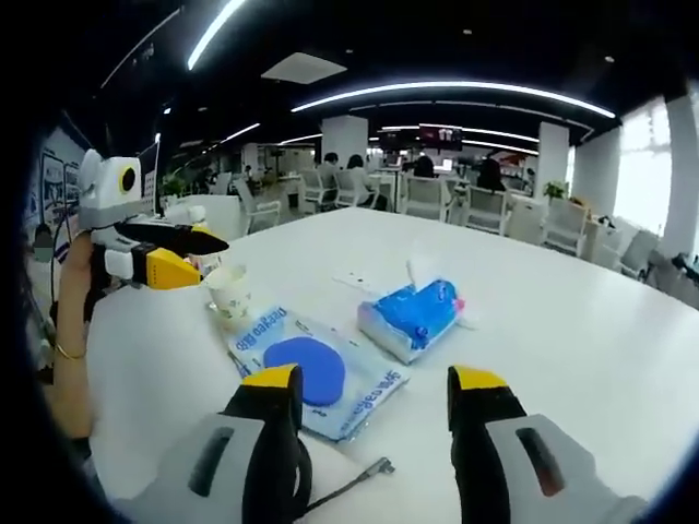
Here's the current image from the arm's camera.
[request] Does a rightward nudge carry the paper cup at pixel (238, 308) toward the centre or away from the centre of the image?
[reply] Toward the centre
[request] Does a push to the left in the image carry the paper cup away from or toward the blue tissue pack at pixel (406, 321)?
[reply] Away from
